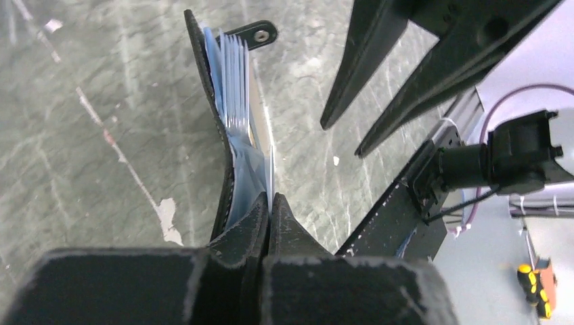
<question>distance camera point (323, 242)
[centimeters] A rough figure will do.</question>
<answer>I'd say 28 centimeters.</answer>
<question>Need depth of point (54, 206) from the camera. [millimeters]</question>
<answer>Looks like 156 millimeters.</answer>
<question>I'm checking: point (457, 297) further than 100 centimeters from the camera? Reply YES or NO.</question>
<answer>NO.</answer>
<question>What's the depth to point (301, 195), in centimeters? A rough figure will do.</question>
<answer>Somewhere near 27 centimeters.</answer>
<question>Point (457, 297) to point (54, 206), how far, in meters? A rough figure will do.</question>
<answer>Roughly 0.50 meters.</answer>
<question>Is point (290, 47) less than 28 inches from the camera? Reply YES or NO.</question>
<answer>YES.</answer>
